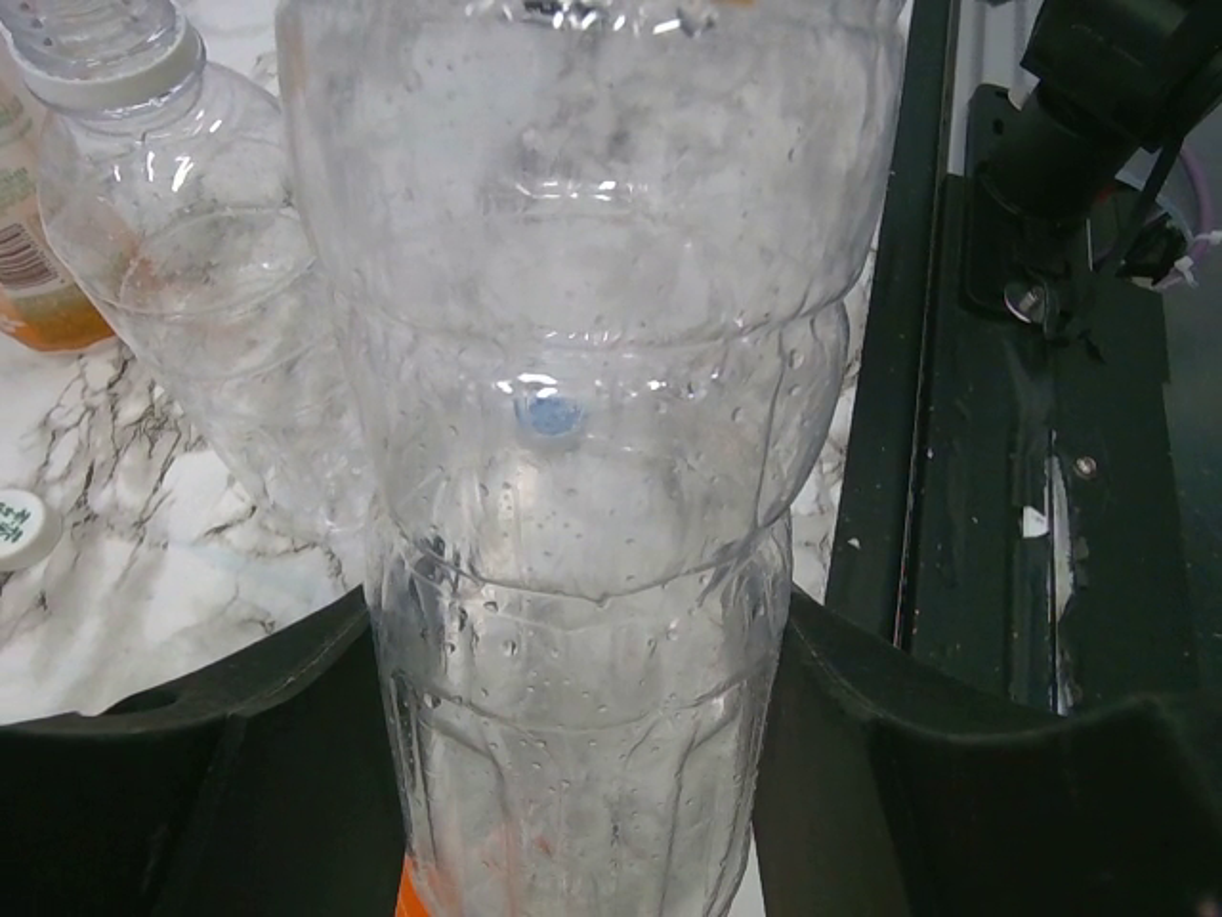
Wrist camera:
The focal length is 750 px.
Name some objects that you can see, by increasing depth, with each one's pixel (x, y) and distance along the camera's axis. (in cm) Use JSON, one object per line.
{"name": "white bottle cap", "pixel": [186, 54], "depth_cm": 14.3}
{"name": "white bottle cap", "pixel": [29, 530], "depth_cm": 27.6}
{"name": "bottle with orange liquid", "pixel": [42, 306], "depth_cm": 29.4}

